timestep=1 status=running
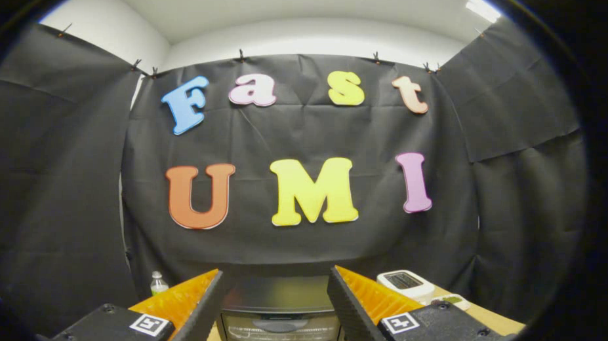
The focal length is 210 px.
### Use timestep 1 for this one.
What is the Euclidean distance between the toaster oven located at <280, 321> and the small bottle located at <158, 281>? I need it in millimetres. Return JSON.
{"answer_mm": 387}

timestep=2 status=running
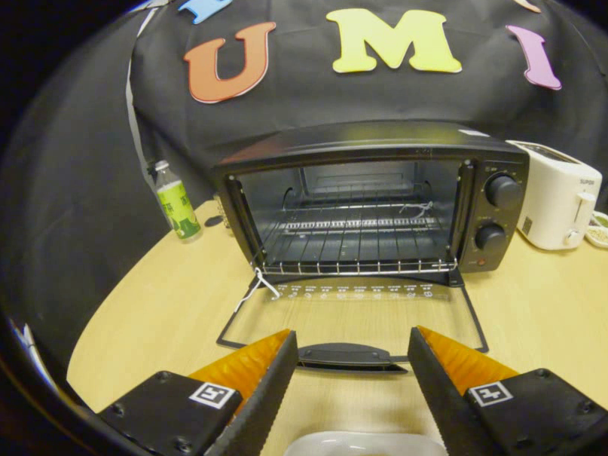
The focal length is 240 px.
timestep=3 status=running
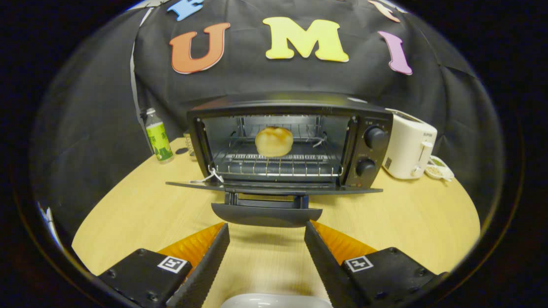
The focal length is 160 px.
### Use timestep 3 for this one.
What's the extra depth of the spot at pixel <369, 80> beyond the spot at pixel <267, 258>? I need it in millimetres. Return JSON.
{"answer_mm": 339}

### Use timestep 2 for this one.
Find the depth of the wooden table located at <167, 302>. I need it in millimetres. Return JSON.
{"answer_mm": 340}

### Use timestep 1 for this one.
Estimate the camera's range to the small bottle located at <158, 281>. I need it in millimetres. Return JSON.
{"answer_mm": 412}

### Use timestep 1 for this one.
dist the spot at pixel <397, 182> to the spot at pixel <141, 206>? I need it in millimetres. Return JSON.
{"answer_mm": 1112}

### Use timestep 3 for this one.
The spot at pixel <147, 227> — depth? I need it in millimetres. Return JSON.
{"answer_mm": 202}

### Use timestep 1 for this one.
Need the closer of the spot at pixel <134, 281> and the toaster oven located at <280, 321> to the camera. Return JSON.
{"answer": "toaster oven located at <280, 321>"}

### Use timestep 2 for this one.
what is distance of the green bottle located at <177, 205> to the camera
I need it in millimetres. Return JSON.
{"answer_mm": 457}

